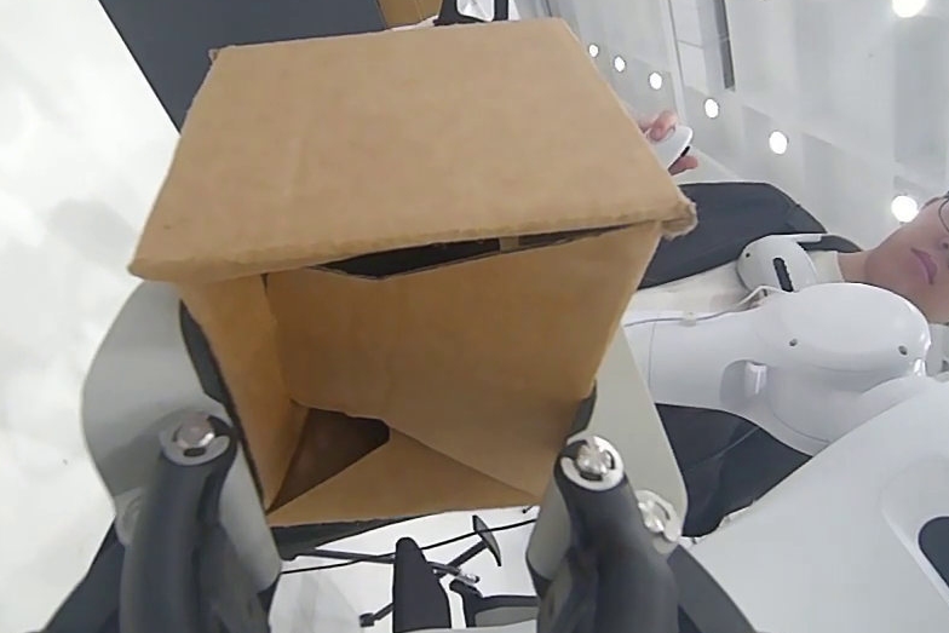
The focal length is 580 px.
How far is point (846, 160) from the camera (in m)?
4.723
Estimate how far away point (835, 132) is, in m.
4.689
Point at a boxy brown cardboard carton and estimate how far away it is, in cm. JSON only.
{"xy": [368, 212], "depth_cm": 8.6}
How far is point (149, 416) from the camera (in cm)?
9.8
